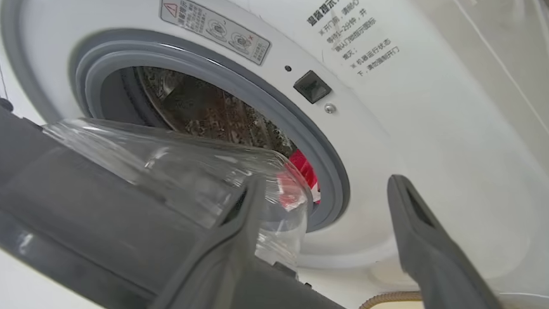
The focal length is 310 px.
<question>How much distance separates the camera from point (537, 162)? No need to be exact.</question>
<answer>175 millimeters</answer>
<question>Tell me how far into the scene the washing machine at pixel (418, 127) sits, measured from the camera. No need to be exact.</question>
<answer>191 millimeters</answer>
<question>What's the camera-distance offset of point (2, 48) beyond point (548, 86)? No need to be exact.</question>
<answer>73 millimeters</answer>
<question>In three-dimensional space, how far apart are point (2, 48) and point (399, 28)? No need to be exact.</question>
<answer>369 millimeters</answer>
